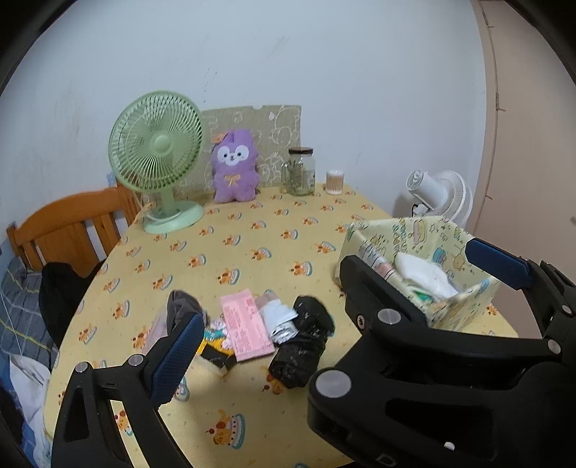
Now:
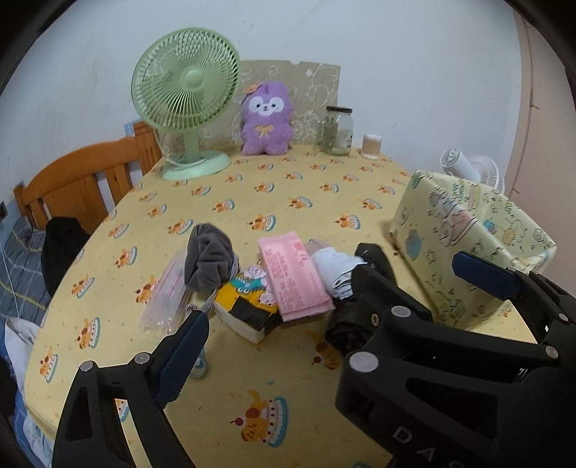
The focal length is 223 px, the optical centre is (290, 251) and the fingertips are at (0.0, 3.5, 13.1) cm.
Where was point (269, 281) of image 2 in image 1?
[228, 331]
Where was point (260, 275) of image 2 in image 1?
[221, 327]
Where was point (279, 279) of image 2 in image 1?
[234, 330]
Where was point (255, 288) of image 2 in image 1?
[218, 337]
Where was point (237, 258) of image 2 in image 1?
[205, 312]
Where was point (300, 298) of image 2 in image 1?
[249, 343]
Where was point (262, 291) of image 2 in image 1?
[223, 338]
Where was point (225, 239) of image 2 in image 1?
[194, 301]
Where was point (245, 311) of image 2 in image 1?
[211, 354]
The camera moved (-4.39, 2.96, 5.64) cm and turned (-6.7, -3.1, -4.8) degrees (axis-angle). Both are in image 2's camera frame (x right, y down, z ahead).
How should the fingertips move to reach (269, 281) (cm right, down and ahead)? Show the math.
In image 1: (228, 331)
Lens distortion: too large to triangulate
Estimated depth: about 18.1 cm
Right of the camera = (x - centre x) * depth / focal length = (269 - 290) * 18.1 / 223 = -1.7 cm
Down from the camera = (y - centre y) * depth / focal length = (281 - 251) * 18.1 / 223 = 2.4 cm
Offset = (right, down, depth) - fingertips = (-1.7, 2.4, 18.1) - (0.0, 3.5, 13.1) = (-1.7, -1.1, 5.0) cm
Between the fingers? no
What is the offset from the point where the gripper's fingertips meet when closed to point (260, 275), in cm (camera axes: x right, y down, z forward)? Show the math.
In image 1: (221, 327)
Lens distortion: too large to triangulate
Estimated depth: about 18.5 cm
Right of the camera = (x - centre x) * depth / focal length = (260 - 290) * 18.5 / 223 = -2.5 cm
Down from the camera = (y - centre y) * depth / focal length = (275 - 251) * 18.5 / 223 = 2.0 cm
Offset = (right, down, depth) - fingertips = (-2.5, 2.0, 18.5) - (0.0, 3.5, 13.1) = (-2.5, -1.5, 5.4) cm
Between the fingers? no
